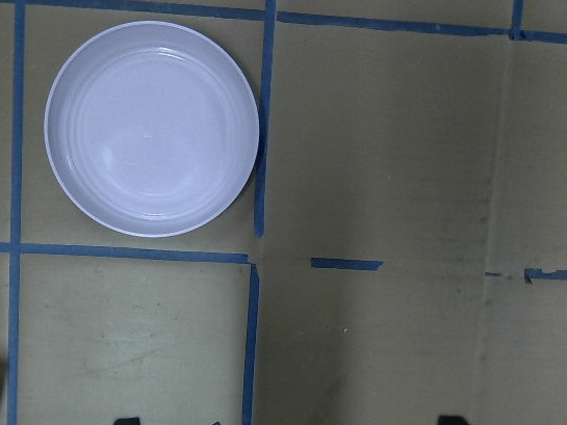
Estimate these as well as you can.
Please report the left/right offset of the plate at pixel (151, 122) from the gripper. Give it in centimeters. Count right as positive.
-11.1
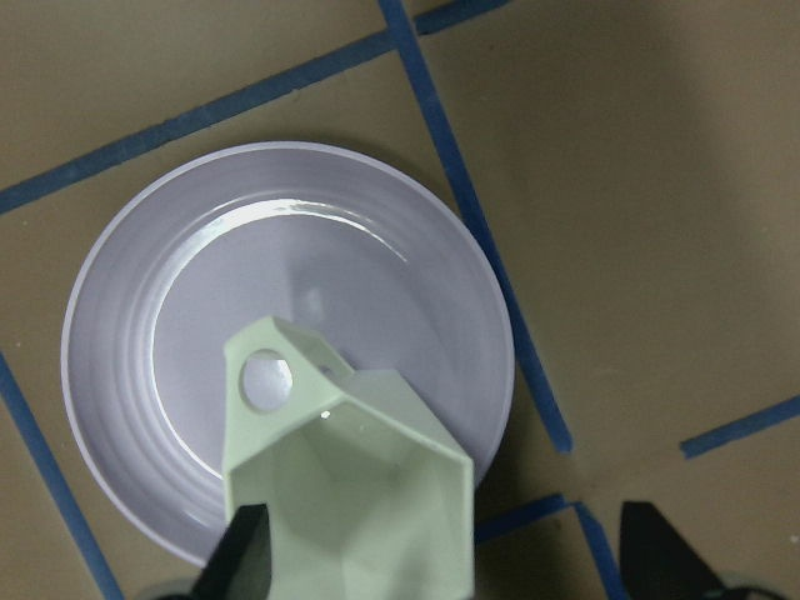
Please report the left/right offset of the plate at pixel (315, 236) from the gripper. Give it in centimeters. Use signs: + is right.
-5.2
